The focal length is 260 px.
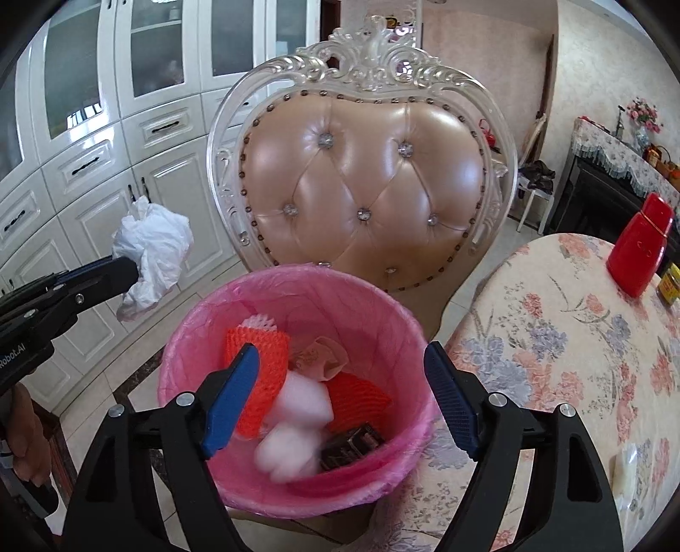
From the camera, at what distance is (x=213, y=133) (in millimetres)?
340

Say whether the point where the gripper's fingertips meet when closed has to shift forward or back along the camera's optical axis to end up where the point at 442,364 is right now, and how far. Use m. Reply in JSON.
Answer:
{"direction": "back", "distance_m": 0.036}

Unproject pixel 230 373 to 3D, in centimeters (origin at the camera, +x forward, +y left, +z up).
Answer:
(8.8, 4.2, -3.5)

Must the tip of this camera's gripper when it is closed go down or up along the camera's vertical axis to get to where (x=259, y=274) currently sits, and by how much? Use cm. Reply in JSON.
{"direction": "up", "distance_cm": 4.3}

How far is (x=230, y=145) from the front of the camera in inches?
14.33

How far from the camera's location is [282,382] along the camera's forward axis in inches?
10.28

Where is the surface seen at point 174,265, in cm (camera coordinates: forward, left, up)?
(12.4, 9.2, 0.8)

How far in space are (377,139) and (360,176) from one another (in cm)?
6.4

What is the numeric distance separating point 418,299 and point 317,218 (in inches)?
11.03

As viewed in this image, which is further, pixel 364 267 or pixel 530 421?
pixel 364 267

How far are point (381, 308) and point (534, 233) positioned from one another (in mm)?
2450

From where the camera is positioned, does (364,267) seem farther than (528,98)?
No

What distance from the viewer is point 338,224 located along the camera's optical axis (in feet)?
1.38

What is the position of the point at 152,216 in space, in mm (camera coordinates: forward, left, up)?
(114, 104, 35)

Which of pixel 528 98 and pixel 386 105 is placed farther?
pixel 528 98

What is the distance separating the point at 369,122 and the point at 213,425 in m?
0.40

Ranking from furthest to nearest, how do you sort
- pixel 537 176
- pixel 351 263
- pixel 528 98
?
pixel 528 98 > pixel 537 176 > pixel 351 263

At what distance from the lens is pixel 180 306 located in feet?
4.08

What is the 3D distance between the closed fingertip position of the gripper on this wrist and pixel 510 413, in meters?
0.09

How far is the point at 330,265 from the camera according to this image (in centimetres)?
47.4

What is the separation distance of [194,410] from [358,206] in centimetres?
38.0

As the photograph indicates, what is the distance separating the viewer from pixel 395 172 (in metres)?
0.37

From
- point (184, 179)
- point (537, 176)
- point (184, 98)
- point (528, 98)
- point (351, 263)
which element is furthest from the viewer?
point (528, 98)

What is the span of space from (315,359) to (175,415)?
0.913 ft

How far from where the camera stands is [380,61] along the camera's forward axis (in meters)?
0.31

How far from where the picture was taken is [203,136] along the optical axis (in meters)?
0.94

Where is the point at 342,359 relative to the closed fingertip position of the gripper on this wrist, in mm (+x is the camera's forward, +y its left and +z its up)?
(209, 0, -69)
